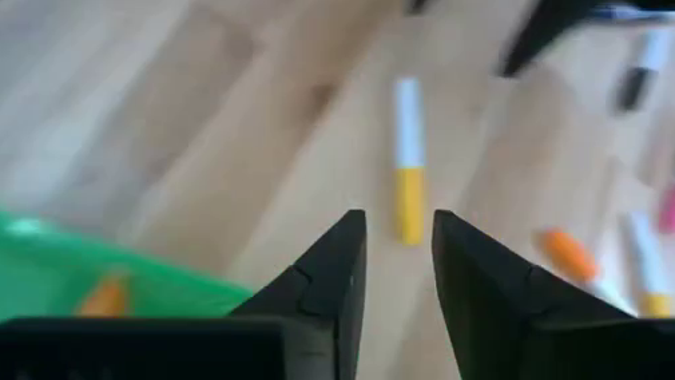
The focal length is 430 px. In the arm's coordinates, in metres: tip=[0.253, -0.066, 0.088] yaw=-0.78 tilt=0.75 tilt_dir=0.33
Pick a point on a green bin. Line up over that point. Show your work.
Green bin: pixel (12, 273)
Spot straight below the gripper: (302, 261)
Gap right in the image ≈ -0.108 m
Gap up in the image ≈ -0.008 m
Image right, in the arm's axes = (cos(yaw), sin(yaw)) = (cos(-0.78), sin(-0.78)) = (0.711, -0.703)
Image up, in the arm's axes = (-sin(yaw), cos(yaw)) = (0.703, 0.711)
Move = gap right × image right + gap up × image up = -0.108 × (0.711, -0.703) + (-0.008) × (0.703, 0.711) = (-0.082, 0.070) m
Goal = tip + move = (0.253, -0.066) + (-0.082, 0.070) = (0.171, 0.004) m
Distance to move = √((-0.082)² + 0.070²) = 0.108 m
Lined up to begin with (within 0.02 m)? 0.108 ≥ 0.02, so no
